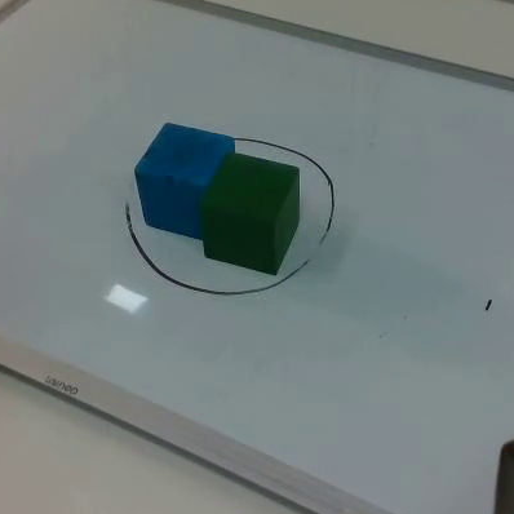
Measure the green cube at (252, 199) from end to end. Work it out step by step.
Physical span ≈ 6.8 cm
Endpoints: (237, 264), (263, 158)
Span in the image = √((263 - 237)² + (264 - 158)²) = 109 px
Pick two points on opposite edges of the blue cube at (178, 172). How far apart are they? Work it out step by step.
Physical span ≈ 6.8 cm
Endpoints: (158, 227), (195, 130)
Span in the image = √((195 - 158)² + (227 - 130)²) = 104 px
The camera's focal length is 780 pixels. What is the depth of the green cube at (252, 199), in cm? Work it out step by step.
Depth = focal length × physical span / span in the image = 780 × 6.8 / 109 = 48.7 cm
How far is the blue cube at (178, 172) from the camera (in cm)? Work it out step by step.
Depth = focal length × physical span / span in the image = 780 × 6.8 / 104 = 51.0 cm
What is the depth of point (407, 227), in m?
0.521
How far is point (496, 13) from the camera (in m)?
0.689
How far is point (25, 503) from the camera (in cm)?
40.8
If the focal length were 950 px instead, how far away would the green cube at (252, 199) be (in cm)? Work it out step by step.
Depth = focal length × physical span / span in the image = 950 × 6.8 / 109 = 59.3 cm
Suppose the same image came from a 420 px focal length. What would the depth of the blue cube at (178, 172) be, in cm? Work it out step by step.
Depth = focal length × physical span / span in the image = 420 × 6.8 / 104 = 27.5 cm
